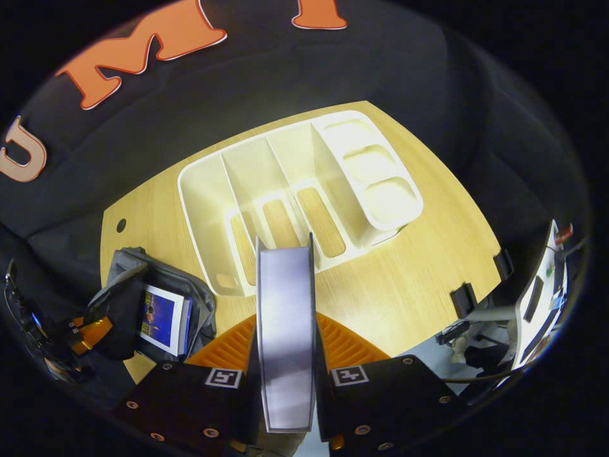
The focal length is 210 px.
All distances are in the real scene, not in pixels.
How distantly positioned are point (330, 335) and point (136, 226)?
25.56 inches

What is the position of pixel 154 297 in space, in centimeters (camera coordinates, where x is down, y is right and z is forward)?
(16.9, -31.8, 32.6)

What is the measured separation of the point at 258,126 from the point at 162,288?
0.588 metres

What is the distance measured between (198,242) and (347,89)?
0.656 meters

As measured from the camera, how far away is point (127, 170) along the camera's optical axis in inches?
17.51

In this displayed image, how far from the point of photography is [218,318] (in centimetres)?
35.8

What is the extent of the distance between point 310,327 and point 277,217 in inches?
12.99

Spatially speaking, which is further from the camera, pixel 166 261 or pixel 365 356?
pixel 166 261

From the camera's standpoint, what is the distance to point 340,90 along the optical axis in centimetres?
50.3

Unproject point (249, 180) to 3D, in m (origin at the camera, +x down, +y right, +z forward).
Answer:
(-0.105, -0.105, 0.374)

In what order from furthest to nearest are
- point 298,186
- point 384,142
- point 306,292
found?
point 298,186, point 384,142, point 306,292

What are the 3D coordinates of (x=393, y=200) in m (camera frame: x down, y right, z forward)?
(-0.045, 0.127, 0.268)

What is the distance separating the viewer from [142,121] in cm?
31.9

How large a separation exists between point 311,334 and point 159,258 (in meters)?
0.484

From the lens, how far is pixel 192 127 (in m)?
0.442

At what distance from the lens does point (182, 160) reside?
0.555 metres

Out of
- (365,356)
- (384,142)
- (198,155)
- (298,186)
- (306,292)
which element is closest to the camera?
(365,356)

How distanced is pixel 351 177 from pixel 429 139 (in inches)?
42.10

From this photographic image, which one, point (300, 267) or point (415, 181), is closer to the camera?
point (300, 267)

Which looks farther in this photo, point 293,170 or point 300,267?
point 293,170

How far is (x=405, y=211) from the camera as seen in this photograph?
26.2 cm

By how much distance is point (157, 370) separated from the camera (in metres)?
0.051

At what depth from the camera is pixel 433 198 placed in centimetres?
40.3
